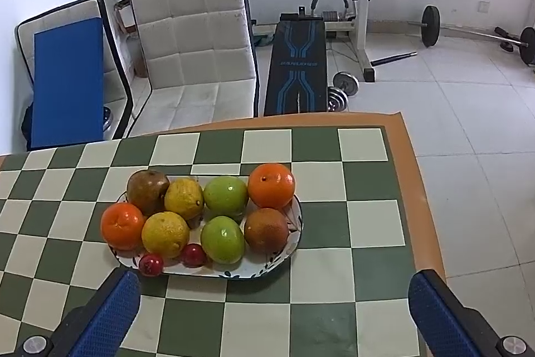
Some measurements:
To be centred horizontally in the shot, must the lemon at pixel [165, 233] move to the right or to the left? Answer in JSON. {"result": "right"}
Across the image, toward the plate at pixel [254, 265], which way does the lemon at pixel [165, 233] need to go? Left or right? Answer in JSON. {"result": "right"}
Is the width of the green apple at pixel [220, 235] too great for fingers that open to 2 cm? Answer in JSON. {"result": true}
